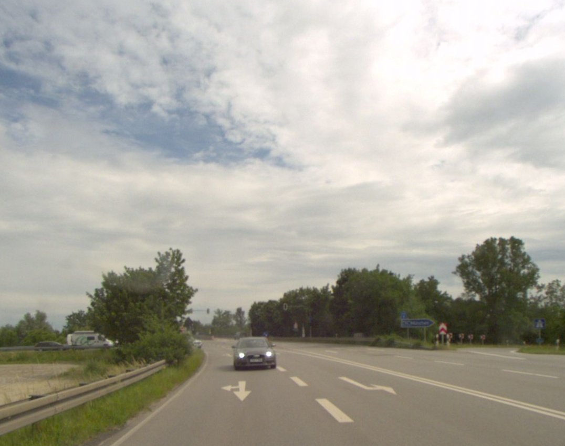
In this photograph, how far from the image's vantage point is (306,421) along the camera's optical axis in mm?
8292

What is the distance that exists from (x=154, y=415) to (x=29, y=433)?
4.31 meters

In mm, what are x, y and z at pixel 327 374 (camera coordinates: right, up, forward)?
(1691, -5581, 17138)

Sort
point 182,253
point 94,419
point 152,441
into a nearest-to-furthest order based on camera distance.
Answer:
1. point 152,441
2. point 94,419
3. point 182,253

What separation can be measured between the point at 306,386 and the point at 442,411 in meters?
5.64

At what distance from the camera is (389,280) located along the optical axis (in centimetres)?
4849

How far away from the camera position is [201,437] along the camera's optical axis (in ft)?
23.5

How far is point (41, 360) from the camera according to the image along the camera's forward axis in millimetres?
53157

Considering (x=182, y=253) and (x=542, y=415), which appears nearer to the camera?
(x=542, y=415)

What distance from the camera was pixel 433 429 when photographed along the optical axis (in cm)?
726

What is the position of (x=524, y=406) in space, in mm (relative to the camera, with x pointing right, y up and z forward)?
(4804, -3587, 9083)

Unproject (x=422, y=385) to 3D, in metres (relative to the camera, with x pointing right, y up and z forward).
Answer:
(3.96, -4.52, 12.95)

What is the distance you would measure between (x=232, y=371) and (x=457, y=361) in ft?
33.5

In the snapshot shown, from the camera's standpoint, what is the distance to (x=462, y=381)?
13726mm

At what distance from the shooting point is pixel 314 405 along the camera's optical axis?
33.0 feet

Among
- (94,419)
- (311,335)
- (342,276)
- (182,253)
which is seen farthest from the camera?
(311,335)

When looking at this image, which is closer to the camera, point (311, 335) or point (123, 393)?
point (123, 393)

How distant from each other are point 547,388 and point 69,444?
36.7 ft

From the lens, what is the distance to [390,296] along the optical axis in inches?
1838

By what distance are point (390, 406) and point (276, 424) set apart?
2866 mm

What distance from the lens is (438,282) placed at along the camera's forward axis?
79.7m

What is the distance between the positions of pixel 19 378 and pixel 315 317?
49684 mm

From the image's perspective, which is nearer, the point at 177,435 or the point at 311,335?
the point at 177,435
